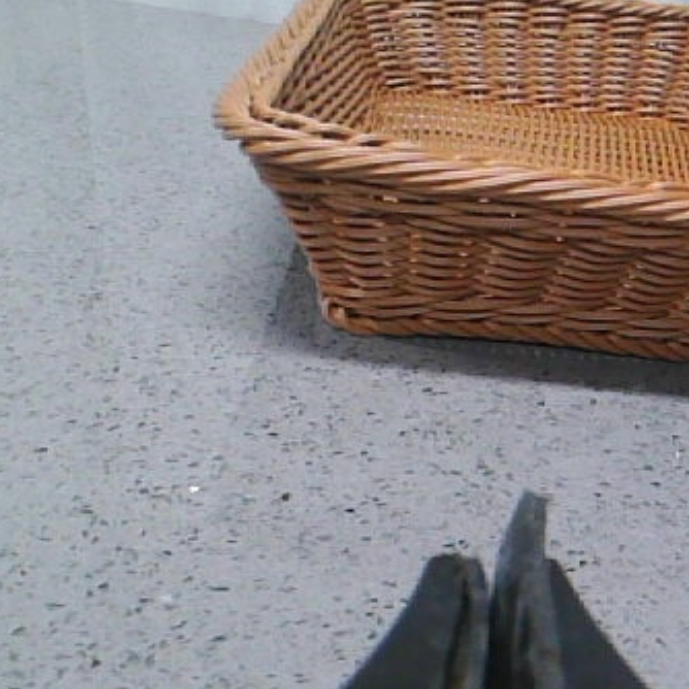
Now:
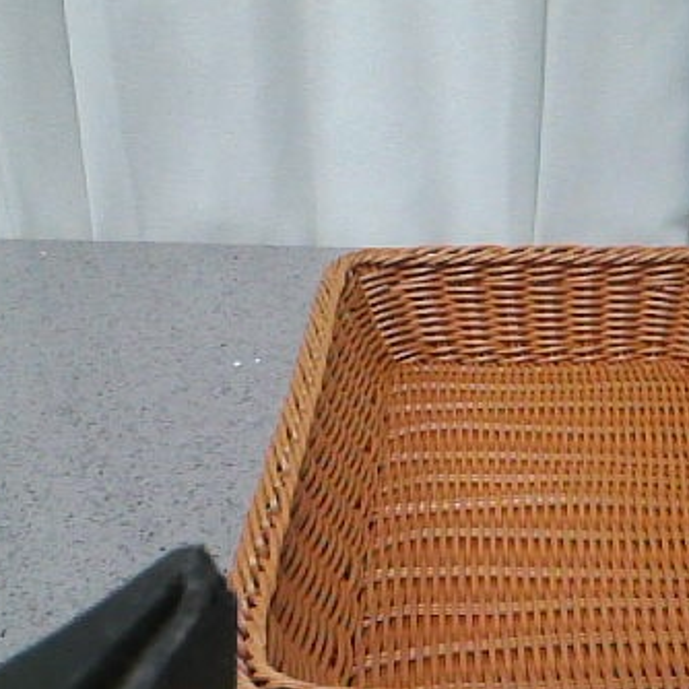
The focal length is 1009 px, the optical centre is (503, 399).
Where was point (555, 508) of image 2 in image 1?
hidden
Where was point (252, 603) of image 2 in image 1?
[255, 91]
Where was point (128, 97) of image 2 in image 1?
out of view
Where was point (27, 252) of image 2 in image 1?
out of view
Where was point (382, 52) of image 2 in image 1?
out of view
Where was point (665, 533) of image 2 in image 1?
hidden
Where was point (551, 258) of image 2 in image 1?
out of view
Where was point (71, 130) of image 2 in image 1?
out of view
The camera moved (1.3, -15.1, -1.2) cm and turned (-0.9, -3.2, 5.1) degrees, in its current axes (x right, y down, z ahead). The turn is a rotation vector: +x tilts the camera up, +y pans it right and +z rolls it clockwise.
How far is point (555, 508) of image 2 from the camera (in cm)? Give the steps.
In image 1: hidden, so can't triangulate
Depth ≈ 45.5 cm
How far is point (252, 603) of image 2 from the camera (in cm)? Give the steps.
In image 1: (255, 91)
Lens distortion: small
Corrected for the turn = (255, 91) rotated by (0.9, 3.2, -5.1) degrees = (286, 98)
Disparity in y = 98 - 603 = -505 px
Pixels from centre = 98 - 399 = -301 px
Depth = (focal length · move down - pixels from centre · move ahead) / disparity = (1009 · (-15.1) - (-301) · (-1.2)) / (-505) = (-15235.9 - 361.2) / (-505) = -15597.1 / (-505) = 30.9 cm
